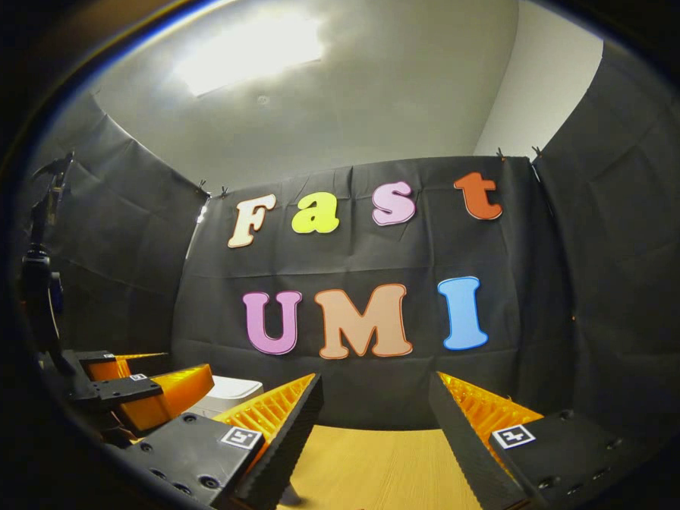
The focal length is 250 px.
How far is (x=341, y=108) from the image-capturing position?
7.059ft

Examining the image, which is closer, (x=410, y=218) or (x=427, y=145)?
(x=410, y=218)

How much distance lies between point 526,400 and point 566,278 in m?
0.575

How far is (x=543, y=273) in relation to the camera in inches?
28.74

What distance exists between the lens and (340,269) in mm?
998

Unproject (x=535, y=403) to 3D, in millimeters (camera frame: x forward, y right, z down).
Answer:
(528, 694, 586)

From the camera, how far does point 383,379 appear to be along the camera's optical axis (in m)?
0.767

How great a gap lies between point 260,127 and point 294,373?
2709 mm

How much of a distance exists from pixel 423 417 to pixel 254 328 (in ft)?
2.586

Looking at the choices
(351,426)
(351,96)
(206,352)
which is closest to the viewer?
(351,426)

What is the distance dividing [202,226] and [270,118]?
1.673 meters

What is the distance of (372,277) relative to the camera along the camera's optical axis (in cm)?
94.0

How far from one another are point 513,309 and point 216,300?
128.3 centimetres

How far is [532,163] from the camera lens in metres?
0.966

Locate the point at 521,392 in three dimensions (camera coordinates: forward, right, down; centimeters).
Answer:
(56.8, 62.8, 53.1)

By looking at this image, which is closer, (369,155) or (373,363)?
(373,363)

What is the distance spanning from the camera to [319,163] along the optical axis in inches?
118.07

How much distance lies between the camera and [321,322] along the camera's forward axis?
0.929 m

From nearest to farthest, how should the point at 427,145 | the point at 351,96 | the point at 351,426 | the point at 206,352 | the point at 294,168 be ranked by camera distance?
the point at 351,426
the point at 206,352
the point at 351,96
the point at 427,145
the point at 294,168

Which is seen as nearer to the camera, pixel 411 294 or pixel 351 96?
pixel 411 294

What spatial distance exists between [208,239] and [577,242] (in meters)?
1.844

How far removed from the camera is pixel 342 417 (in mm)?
753

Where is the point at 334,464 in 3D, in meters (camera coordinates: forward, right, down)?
(0.462, -0.045, 0.663)
